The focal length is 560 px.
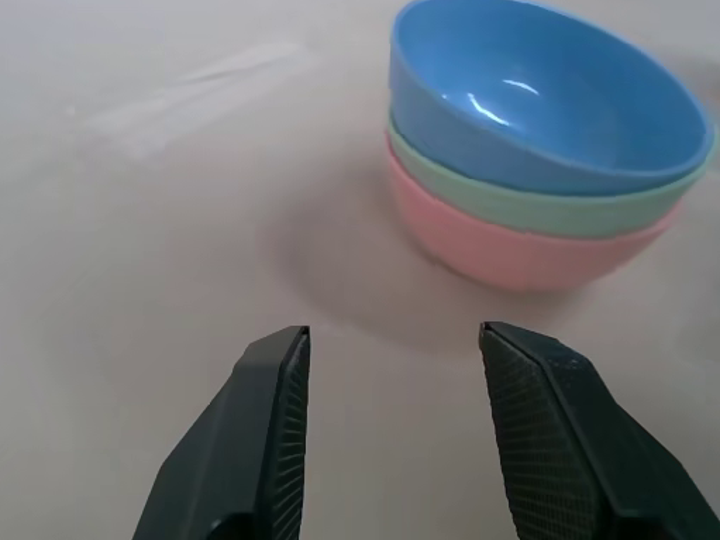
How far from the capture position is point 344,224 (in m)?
0.285

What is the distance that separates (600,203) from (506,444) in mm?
136

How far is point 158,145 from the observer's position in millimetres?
332

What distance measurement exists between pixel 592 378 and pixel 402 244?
20.6 cm

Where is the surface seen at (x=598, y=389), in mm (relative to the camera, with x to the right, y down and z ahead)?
(30, 15, 70)

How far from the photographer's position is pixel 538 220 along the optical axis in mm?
204

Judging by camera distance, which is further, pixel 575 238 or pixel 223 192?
pixel 223 192

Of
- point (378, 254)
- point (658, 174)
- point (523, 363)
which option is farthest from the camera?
point (378, 254)

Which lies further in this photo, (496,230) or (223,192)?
(223,192)

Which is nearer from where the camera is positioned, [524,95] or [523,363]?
[523,363]

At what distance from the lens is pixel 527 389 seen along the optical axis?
78 millimetres

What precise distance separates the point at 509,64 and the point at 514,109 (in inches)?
0.90

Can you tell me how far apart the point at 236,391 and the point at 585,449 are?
0.043m

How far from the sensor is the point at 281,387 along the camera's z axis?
73 mm

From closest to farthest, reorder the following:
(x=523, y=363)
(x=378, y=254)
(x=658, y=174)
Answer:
(x=523, y=363) < (x=658, y=174) < (x=378, y=254)

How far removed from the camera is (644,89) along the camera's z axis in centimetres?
26.0

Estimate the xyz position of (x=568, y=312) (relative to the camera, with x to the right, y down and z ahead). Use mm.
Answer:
(94, 19, 252)

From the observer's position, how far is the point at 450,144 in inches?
8.08

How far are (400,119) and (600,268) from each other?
0.328 feet

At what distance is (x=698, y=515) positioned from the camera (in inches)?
2.31

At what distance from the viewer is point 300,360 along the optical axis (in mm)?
85

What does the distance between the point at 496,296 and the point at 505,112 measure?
0.327 feet

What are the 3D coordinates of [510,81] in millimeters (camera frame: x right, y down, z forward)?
(77, -97, 290)
